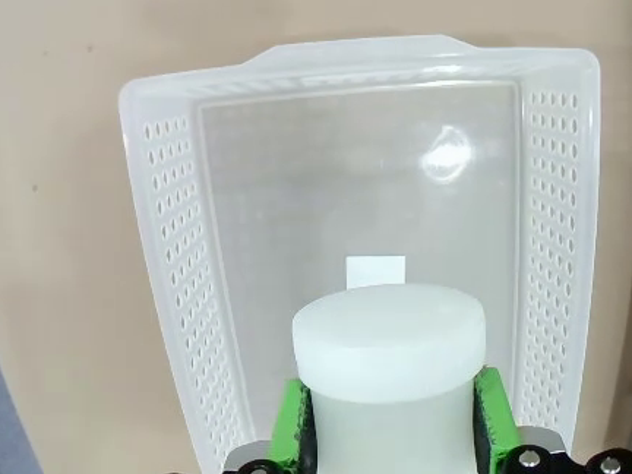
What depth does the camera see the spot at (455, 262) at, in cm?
31.0 cm or so.
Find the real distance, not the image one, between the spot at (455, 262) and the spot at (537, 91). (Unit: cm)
approx 11.2 cm
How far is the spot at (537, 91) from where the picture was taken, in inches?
10.2 in, roughly.
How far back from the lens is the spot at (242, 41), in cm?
Somewhere near 27.9 cm.
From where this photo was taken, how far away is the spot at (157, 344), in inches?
13.2 in, roughly.
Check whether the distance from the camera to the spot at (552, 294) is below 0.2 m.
No.
